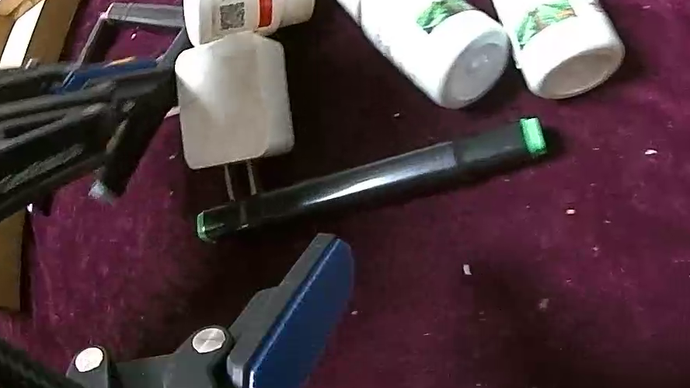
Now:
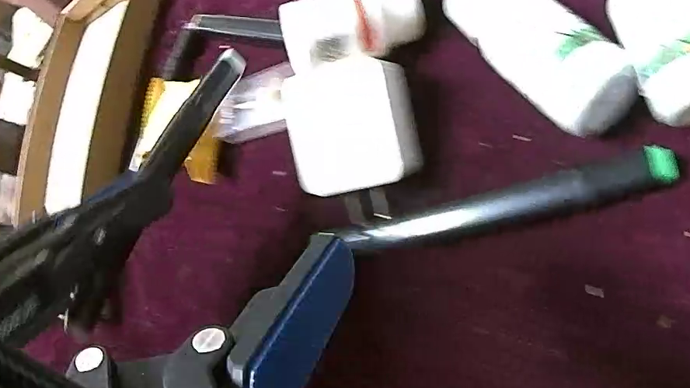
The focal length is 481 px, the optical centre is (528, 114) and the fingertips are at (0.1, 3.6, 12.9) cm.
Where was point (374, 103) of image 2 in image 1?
[251, 77]
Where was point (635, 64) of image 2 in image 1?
[509, 35]
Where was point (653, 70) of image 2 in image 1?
[524, 40]
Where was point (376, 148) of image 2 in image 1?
[252, 122]
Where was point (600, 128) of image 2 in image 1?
[467, 99]
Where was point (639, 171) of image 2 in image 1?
[511, 145]
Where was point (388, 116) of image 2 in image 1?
[263, 90]
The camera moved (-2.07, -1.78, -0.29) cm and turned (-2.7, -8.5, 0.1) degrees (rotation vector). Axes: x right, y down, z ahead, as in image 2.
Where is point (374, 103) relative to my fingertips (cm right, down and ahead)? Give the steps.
In image 1: (251, 77)
Lens distortion: too large to triangulate
Depth ≈ 18.0 cm
Right of the camera ≈ -6.0 cm
Down from the camera ≈ -0.4 cm
From the fingertips = (right, down, depth) - fingertips = (-6.0, -0.4, 18.0) - (0.1, 3.6, 12.9) = (-6.1, -4.0, 5.1) cm
Between the fingers? no
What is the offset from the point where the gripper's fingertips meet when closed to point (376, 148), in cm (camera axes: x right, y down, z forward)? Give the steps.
In image 1: (252, 122)
Lens distortion: large, but it mostly cancels out here
Without the rotation = (252, 122) rotated by (2.7, 8.5, -0.1) degrees = (340, 100)
Parallax in y = 100 - 148 = -48 px
Pixels from centre = 100 - 114 = -14 px
Depth = (focal length · move down - pixels from centre · move ahead) / parallax = (481 · (-1.78) - (-14) · (-0.29)) / (-48) = (-856.18 - 4.06) / (-48) = -860.24 / (-48) = 17.9 cm
Right of the camera ≈ -5.9 cm
Down from the camera ≈ 1.3 cm
From the fingertips = (right, down, depth) - fingertips = (-5.9, 1.3, 17.9) - (0.1, 3.6, 12.9) = (-6.0, -2.3, 5.0) cm
Between the fingers? no
